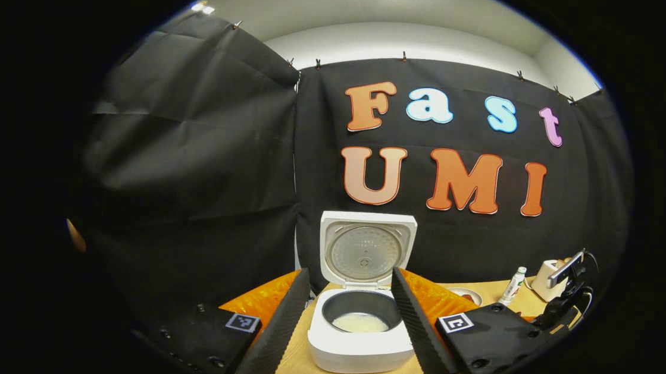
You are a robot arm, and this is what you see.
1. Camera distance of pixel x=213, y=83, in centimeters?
52.1 cm
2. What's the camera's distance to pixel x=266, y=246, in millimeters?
845 mm
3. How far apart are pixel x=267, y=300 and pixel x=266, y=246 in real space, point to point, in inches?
33.0 in
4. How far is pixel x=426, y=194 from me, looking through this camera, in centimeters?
77.7 cm
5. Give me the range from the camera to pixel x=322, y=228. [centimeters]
43.7 cm
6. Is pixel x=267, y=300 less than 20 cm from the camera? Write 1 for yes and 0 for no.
1
